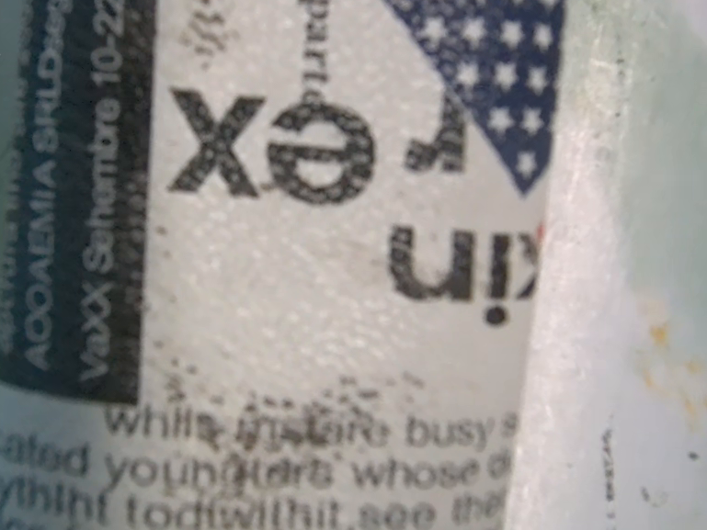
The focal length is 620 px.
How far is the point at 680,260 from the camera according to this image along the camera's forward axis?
13.5 cm

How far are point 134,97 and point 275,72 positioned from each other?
14 millimetres

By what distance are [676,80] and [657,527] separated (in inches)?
3.20

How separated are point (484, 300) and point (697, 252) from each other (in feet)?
0.278

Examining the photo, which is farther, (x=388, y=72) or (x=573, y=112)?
(x=573, y=112)

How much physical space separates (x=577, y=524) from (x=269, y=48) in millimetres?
115

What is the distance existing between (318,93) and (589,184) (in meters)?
0.085

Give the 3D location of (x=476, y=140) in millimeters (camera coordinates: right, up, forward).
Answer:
(12, 12, 66)

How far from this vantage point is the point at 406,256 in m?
0.063

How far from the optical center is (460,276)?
0.066 meters

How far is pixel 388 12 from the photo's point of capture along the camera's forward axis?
0.201 feet

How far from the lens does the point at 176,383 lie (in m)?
0.056

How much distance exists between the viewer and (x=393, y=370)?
63 mm

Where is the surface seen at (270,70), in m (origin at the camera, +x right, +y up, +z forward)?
(-0.008, 0.018, 0.058)

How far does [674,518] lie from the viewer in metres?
0.140

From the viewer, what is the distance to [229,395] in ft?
0.187

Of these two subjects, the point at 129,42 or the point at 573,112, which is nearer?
the point at 129,42

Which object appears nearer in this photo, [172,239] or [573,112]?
[172,239]

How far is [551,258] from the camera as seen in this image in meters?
0.131

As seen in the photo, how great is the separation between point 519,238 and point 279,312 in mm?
26

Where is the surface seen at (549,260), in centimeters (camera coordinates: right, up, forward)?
(3.6, 0.2, 13.1)
